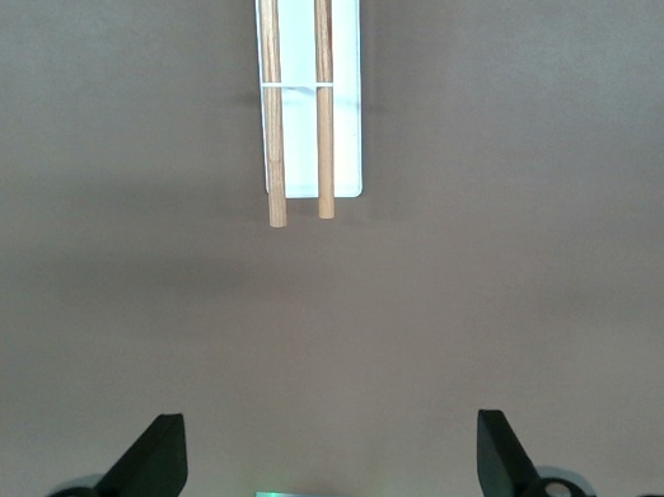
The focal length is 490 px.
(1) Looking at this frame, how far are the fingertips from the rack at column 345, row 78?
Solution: 41.4 cm
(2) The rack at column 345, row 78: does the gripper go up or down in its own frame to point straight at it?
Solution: up
